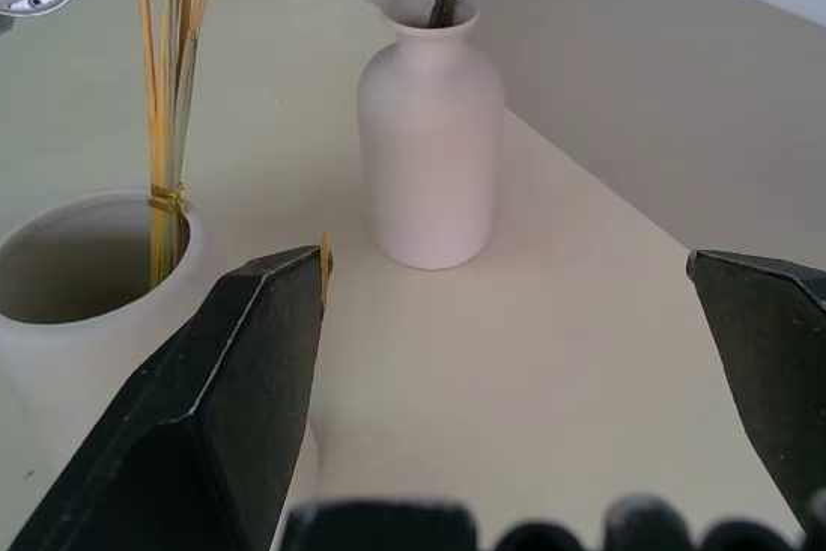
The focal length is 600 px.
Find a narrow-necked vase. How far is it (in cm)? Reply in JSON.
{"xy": [432, 148], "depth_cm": 28.8}
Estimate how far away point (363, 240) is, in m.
0.354
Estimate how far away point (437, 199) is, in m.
0.308
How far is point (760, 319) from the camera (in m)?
0.082
